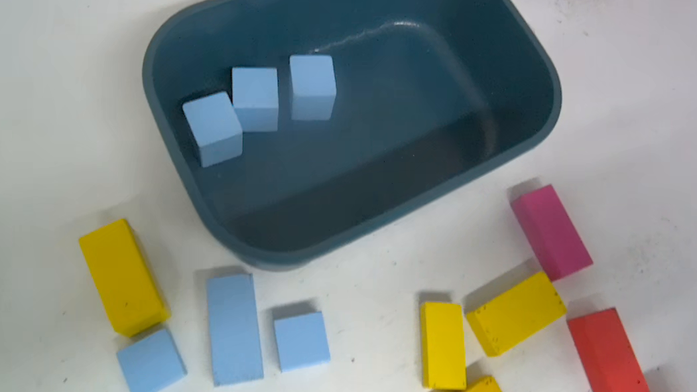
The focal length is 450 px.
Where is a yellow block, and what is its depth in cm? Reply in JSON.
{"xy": [111, 248], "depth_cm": 25.7}
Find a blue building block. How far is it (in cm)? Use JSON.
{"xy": [208, 113], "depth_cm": 28.5}
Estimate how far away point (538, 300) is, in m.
0.296
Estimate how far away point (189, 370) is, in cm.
26.9
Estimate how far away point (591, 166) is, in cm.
35.2
